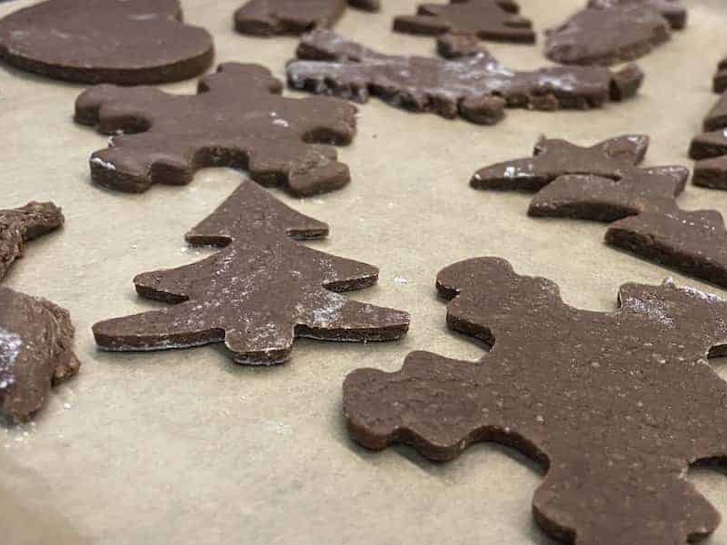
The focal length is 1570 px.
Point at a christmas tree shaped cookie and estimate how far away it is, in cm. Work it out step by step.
Location: (254, 288)
Endpoints: (94, 326), (375, 277)
Span in the image = sqrt((375 - 94)**2 + (326 - 277)**2) = 285 px
True span ~ 5.5 cm
Depth = focal length * true span / span in the image = 1570 * 5.5 / 285 = 30.3 cm
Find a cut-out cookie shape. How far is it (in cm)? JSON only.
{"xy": [612, 420], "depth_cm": 27.7}
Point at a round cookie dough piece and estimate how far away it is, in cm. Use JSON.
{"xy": [104, 38], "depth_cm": 42.1}
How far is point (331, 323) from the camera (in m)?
0.299
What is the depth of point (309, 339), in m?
0.301
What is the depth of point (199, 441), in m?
0.273
